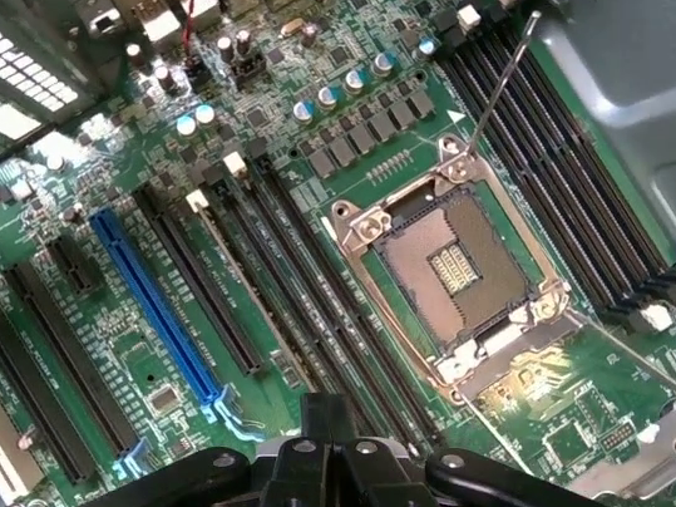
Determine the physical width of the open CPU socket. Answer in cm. roughly 7.7 cm
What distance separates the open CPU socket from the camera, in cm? roughly 21.7 cm
